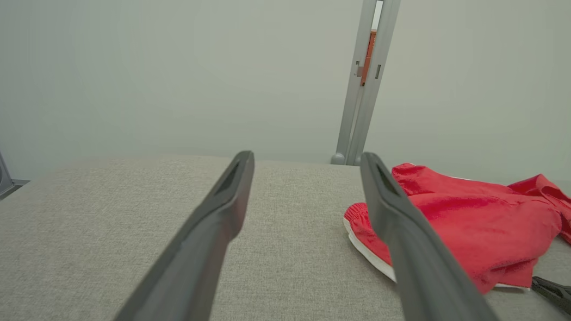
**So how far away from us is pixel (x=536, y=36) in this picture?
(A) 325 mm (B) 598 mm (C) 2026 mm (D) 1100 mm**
B

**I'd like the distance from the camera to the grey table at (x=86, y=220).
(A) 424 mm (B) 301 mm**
B

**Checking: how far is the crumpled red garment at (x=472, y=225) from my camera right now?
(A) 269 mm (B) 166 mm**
A

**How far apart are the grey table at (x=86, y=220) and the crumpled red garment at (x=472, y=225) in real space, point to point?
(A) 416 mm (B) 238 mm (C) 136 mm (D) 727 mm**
A

